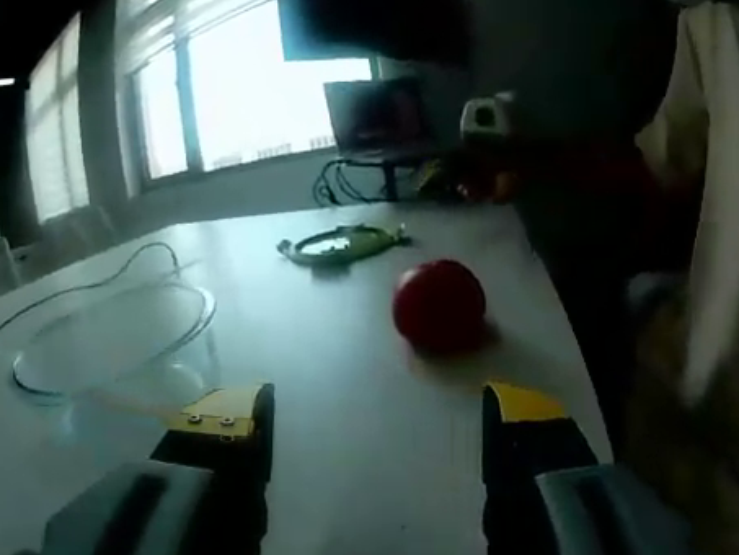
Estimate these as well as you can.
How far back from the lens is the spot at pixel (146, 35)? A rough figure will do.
Depth: 1412 mm.
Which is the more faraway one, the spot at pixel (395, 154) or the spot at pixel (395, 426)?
The spot at pixel (395, 154) sits farther back.
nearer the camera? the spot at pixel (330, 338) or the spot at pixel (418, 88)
Pretty sure it's the spot at pixel (330, 338).
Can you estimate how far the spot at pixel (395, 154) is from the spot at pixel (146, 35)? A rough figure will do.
My estimate is 1955 mm.
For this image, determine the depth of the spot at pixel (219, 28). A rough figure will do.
It's about 1308 mm away.
